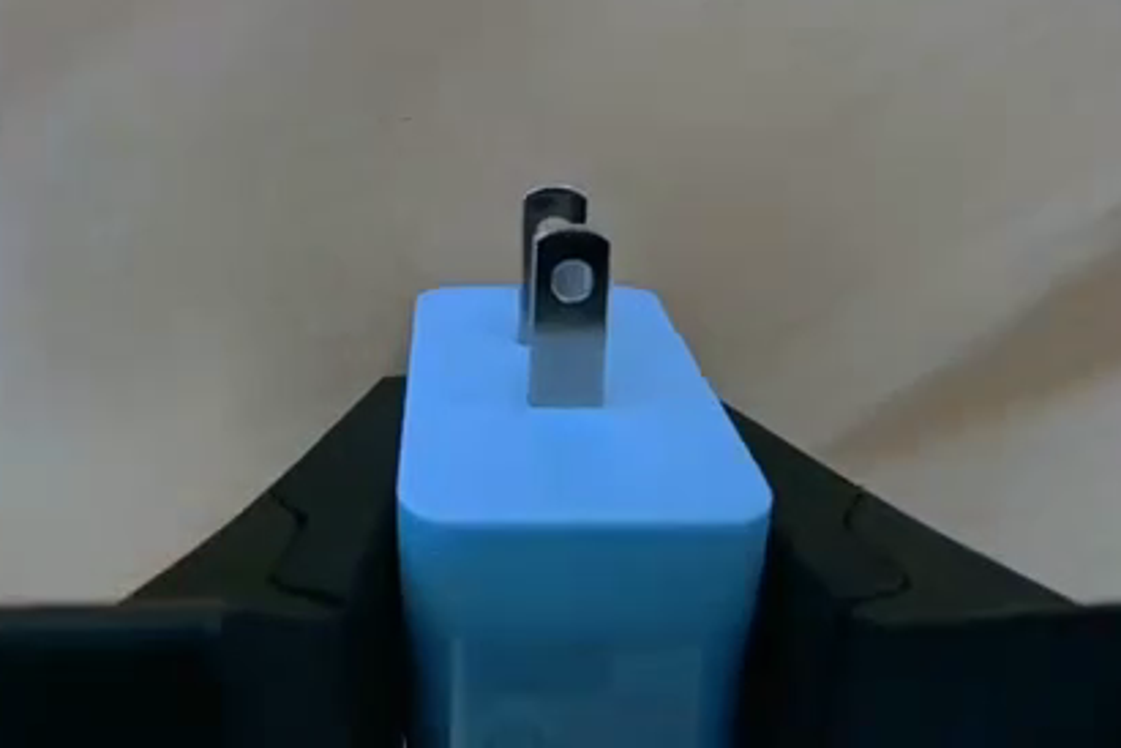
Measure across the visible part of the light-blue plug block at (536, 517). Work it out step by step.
Actual size ≈ 2.6 cm
Edge pixels: (399, 517), (767, 517)
Size in the image = 767 − 399 = 368 px
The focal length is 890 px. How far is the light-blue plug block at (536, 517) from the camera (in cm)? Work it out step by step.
Distance = focal length × actual size / size in the image = 890 × 2.6 / 368 = 6.3 cm
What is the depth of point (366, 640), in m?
0.062
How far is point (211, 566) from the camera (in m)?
0.060
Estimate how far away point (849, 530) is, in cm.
6.5
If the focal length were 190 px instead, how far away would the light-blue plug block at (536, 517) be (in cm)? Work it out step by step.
Distance = focal length × actual size / size in the image = 190 × 2.6 / 368 = 1.3 cm
